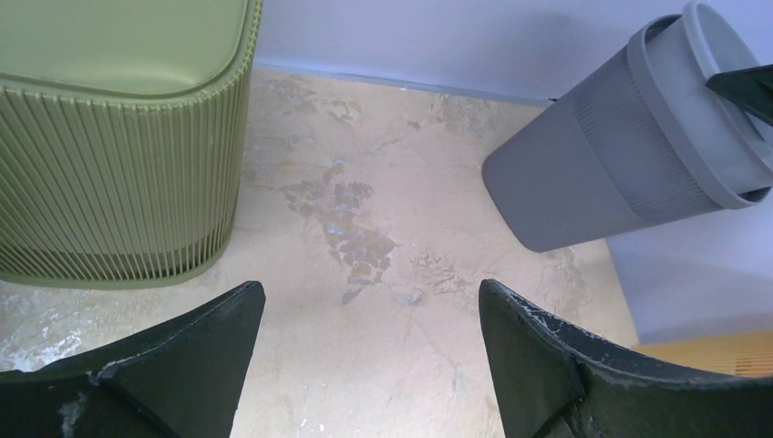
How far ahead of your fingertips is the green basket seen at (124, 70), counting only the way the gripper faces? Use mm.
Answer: 80
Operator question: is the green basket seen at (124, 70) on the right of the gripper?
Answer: No.
